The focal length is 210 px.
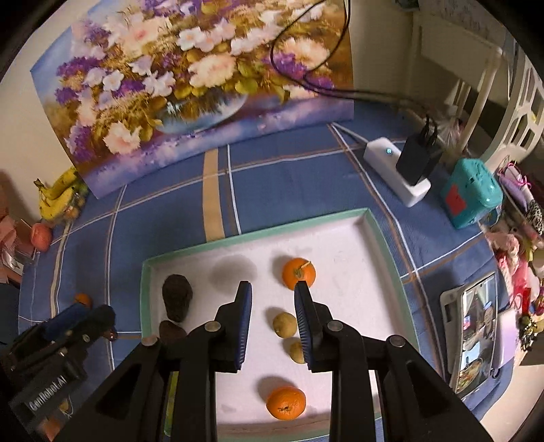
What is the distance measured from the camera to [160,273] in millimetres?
249

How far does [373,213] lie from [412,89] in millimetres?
413

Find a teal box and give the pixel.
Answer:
(470, 194)

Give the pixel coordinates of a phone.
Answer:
(476,326)

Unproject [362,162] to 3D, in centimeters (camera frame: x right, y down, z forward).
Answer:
(14.8, -11.4, 29.9)

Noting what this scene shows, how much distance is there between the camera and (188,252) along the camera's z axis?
23.8 cm

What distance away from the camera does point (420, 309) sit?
0.19 metres

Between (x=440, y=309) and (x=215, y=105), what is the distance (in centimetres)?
44.6

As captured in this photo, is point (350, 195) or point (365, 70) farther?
point (365, 70)

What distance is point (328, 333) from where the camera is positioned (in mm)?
70

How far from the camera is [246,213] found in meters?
0.27

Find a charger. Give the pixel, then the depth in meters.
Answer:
[404,170], 0.234 meters

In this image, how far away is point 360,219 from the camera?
0.791 feet

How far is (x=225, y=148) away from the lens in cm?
35.0

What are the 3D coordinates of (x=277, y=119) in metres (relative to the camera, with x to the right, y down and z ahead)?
(0.012, -0.201, 0.332)

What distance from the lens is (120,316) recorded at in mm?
231

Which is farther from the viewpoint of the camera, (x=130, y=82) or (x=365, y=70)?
(x=365, y=70)

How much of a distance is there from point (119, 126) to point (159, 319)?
1.090 ft

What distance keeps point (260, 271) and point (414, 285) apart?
189 mm
